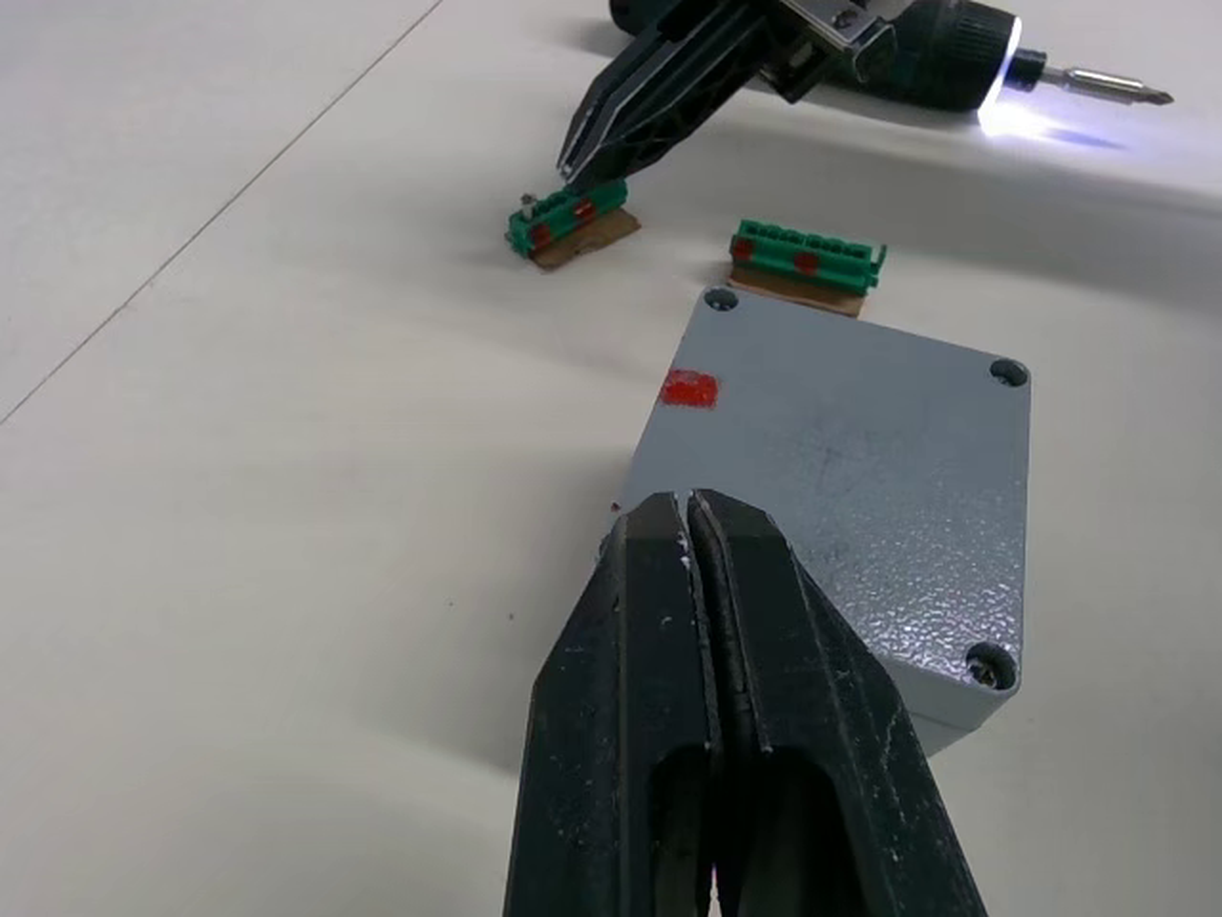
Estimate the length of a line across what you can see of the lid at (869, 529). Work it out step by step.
Actual size ≈ 7.1 cm
Edge pixels: (628, 467), (1024, 570)
Apparent size = √((1024 - 628)² + (570 - 467)²) = 409 px
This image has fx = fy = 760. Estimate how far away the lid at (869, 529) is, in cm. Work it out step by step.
Depth = focal length × actual size / apparent size = 760 × 7.1 / 409 = 13.2 cm
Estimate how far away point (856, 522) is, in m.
0.131
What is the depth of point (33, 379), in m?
0.220
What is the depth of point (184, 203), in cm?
27.0
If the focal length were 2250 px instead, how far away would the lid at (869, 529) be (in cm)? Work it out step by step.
Depth = focal length × actual size / apparent size = 2250 × 7.1 / 409 = 39.1 cm
